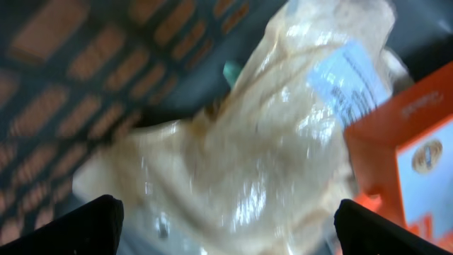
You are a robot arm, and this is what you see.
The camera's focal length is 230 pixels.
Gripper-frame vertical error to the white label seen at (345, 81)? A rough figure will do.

up by 4 cm

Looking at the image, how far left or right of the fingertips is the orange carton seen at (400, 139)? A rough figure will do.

right by 8 cm

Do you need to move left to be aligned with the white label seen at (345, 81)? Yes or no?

no

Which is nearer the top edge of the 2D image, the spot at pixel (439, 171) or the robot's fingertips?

the spot at pixel (439, 171)

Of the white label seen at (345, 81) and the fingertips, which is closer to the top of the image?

the white label seen at (345, 81)

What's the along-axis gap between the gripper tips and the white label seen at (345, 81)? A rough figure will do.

5 cm

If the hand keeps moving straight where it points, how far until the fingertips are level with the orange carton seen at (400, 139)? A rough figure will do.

2 cm

